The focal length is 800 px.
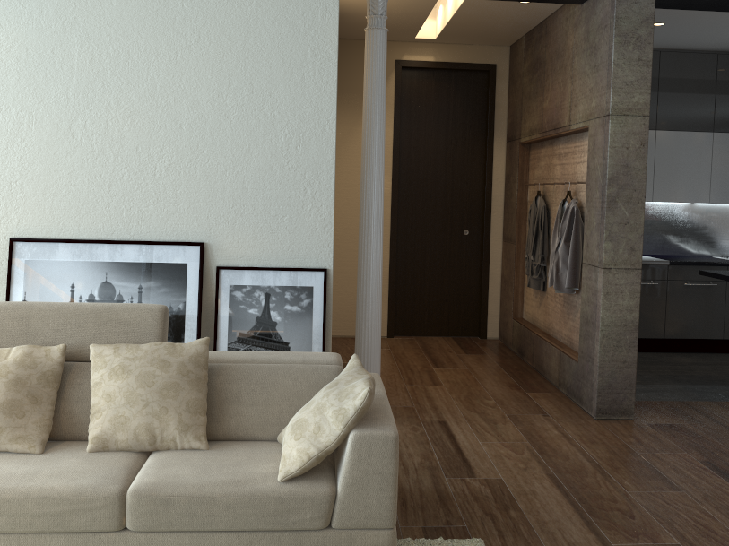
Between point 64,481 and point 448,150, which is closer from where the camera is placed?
point 64,481

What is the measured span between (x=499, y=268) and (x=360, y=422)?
17.3 ft

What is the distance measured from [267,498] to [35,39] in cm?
339

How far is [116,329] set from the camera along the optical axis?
3604 mm

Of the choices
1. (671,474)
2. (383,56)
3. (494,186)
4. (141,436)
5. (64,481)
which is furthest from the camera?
(494,186)

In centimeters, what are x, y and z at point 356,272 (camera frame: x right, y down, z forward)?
(-8, -1, 808)

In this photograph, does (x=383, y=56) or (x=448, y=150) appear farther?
(x=448, y=150)

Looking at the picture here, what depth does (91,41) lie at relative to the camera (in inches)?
193

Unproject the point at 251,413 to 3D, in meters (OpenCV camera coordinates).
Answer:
(-0.49, 0.61, 3.50)

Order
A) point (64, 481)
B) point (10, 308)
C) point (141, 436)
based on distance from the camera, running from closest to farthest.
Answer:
point (64, 481) < point (141, 436) < point (10, 308)

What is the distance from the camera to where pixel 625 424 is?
17.2 ft

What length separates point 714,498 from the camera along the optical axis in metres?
3.97

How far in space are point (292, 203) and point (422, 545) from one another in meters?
2.45

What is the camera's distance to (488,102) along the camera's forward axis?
8.00 m

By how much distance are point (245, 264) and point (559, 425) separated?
2292 mm

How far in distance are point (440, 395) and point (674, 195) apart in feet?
12.1

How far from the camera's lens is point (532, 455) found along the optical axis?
4564 millimetres

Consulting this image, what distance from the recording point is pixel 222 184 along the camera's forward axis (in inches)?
198

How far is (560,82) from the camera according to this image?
6194 millimetres

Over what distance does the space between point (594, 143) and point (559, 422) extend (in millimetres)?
1908

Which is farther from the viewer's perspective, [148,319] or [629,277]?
[629,277]

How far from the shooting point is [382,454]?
2.99 metres

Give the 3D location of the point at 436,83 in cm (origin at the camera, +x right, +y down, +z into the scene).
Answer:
(73, -192, 801)
